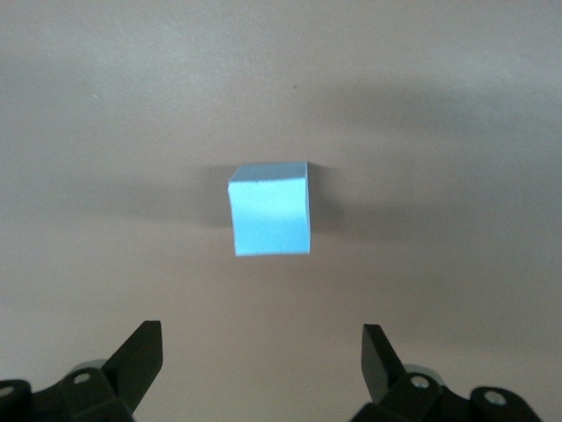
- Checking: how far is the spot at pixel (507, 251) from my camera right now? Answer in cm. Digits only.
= 31.4
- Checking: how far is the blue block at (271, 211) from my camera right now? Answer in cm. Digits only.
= 25.6
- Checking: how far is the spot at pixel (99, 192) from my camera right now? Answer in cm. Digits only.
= 31.6
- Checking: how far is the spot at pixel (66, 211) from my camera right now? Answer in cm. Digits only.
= 32.5
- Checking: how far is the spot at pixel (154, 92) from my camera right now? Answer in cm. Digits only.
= 28.2
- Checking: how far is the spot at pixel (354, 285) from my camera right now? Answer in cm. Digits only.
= 33.6
